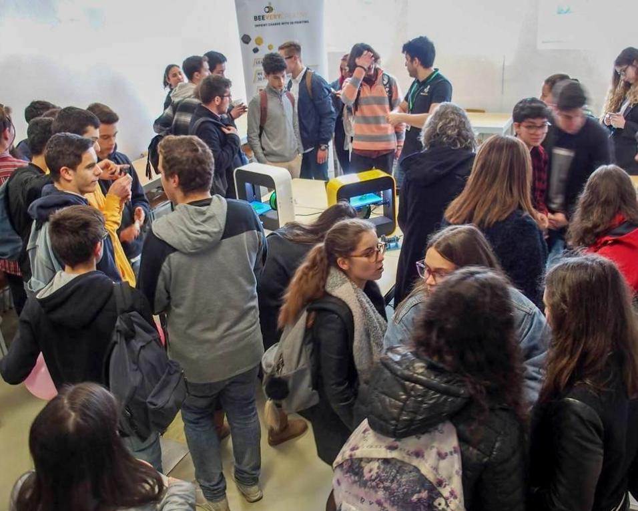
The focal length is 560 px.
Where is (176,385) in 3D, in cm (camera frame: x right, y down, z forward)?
(-46, 42, 181)

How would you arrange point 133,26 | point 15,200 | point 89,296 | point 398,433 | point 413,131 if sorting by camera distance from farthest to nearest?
point 133,26, point 413,131, point 15,200, point 89,296, point 398,433

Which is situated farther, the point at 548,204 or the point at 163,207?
the point at 163,207

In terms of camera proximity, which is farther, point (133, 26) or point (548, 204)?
point (133, 26)

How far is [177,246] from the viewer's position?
72.1 inches

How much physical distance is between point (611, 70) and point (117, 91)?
4.56 m

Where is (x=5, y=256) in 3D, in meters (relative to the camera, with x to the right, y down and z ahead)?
(-1.45, 0.00, 2.60)

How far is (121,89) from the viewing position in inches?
196

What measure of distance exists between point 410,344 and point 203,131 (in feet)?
8.81

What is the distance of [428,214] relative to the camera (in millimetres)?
2463

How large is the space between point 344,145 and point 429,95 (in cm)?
130

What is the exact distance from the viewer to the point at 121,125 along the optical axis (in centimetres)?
503

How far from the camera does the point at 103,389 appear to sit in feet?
3.88

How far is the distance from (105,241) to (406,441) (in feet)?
5.11

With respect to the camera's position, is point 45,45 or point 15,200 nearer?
point 15,200

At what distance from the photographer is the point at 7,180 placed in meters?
2.56

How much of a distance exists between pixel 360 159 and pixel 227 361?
9.20ft

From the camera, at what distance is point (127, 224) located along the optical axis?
2750 millimetres

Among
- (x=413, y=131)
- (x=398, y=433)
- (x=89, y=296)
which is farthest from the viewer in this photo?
(x=413, y=131)

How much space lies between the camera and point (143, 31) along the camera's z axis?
5.07m

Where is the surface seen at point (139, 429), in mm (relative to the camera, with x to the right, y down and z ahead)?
(-572, 554, 1790)

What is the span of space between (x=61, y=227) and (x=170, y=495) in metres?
0.92

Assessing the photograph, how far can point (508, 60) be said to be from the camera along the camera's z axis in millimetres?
5766
